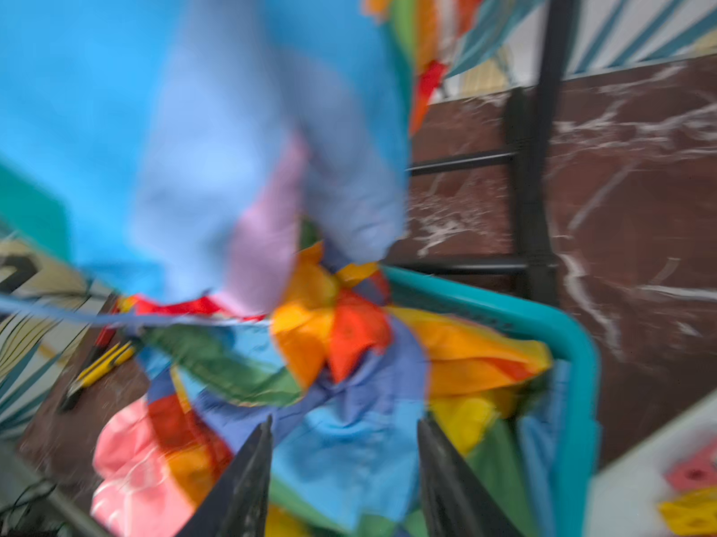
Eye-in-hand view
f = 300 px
> Q: lateral offset of the pink jacket @ (126, 446) from the end effector's fingertips.
Options: left by 0.178 m | right by 0.178 m
left by 0.178 m
> Is 0.2 m more than the distance from the fingertips to the white tray @ (689, 418)?
Options: No | Yes
No
> How far forward must the end effector still travel before its fingertips draw level with the pink jacket @ (126, 446)?
Options: 0.021 m | 0.057 m | 0.093 m | 0.035 m
0.093 m
